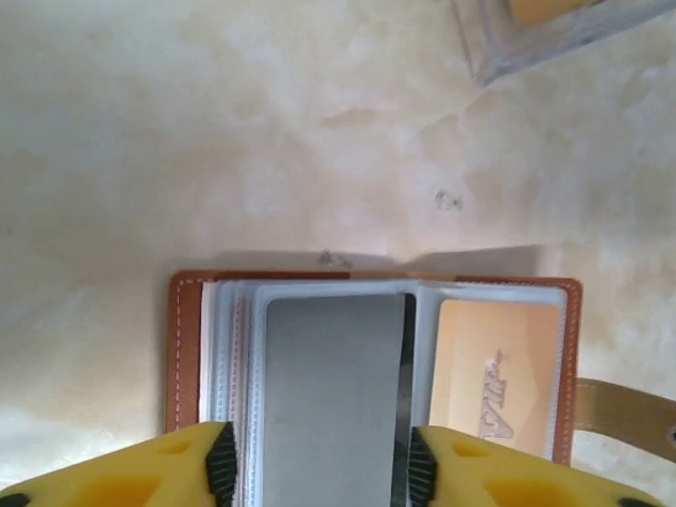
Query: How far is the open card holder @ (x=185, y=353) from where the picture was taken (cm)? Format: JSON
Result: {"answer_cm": 13.0}
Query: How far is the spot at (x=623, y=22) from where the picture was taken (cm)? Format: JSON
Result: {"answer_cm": 17.7}
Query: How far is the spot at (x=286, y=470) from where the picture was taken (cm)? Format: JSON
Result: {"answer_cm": 13.7}
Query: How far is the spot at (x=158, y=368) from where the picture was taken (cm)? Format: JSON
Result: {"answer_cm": 13.3}
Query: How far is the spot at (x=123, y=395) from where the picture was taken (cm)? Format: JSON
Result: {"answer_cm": 12.9}
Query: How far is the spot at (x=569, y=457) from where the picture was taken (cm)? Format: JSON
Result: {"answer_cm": 19.4}
